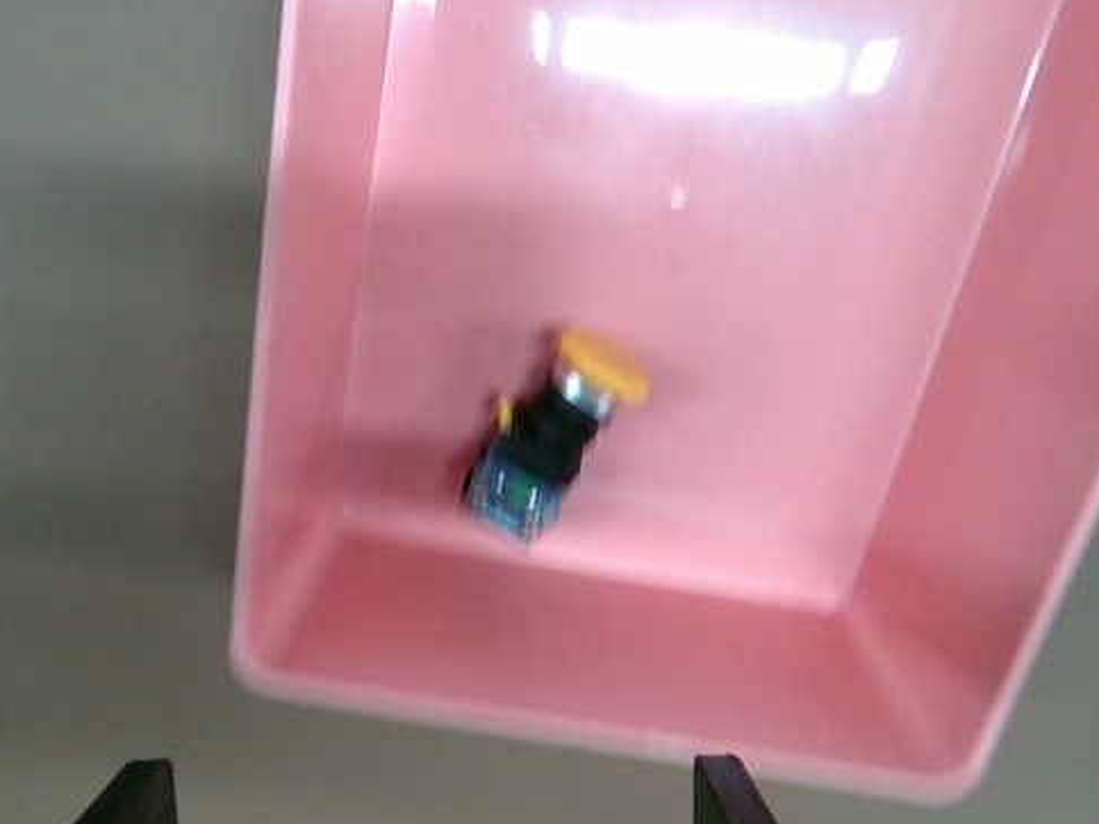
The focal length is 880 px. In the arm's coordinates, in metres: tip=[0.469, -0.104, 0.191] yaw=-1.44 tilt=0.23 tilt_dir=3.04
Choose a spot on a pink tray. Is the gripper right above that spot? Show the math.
Pink tray: pixel (870, 165)
Spot straight below the gripper: (486, 452)
Gap right in the image ≈ 0.135 m
Gap up in the image ≈ 0.102 m
Image right, in the arm's axes = (cos(yaw), sin(yaw)) = (cos(-1.44), sin(-1.44)) = (0.130, -0.991)
Image up, in the arm's axes = (-sin(yaw), cos(yaw)) = (0.991, 0.130)
Move = gap right · image right + gap up · image up = 0.135 · (0.130, -0.991) + 0.102 · (0.991, 0.130) = (0.119, -0.121) m
Target = tip + move = (0.469, -0.104) + (0.119, -0.121) = (0.588, -0.225) m
Length of the move = √(0.119² + (-0.121)²) = 0.170 m
Lined up (within 0.02 m)? 0.170 ≥ 0.02, so no
